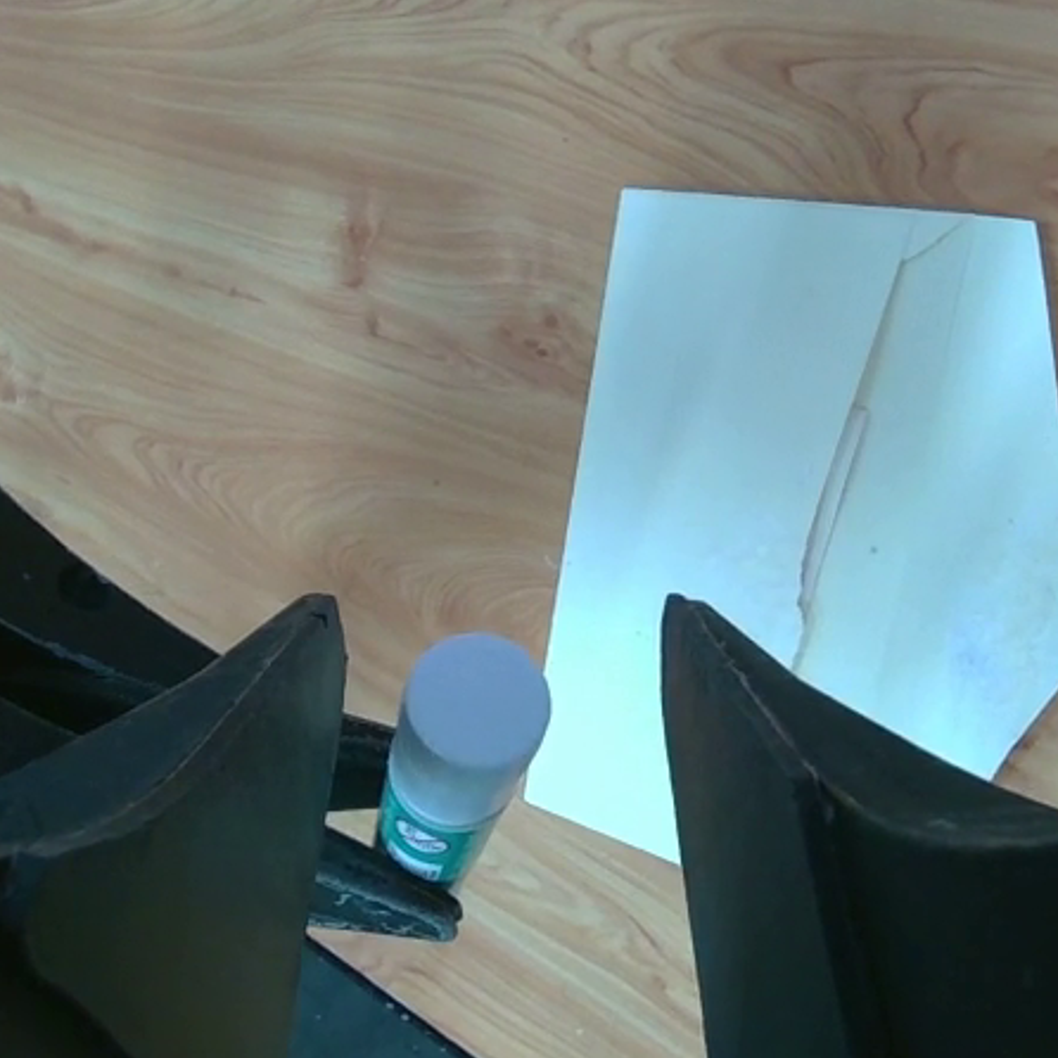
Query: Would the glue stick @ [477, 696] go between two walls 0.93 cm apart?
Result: No
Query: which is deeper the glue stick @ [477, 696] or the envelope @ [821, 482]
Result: The envelope
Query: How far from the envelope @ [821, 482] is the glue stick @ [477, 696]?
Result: 20.0 cm
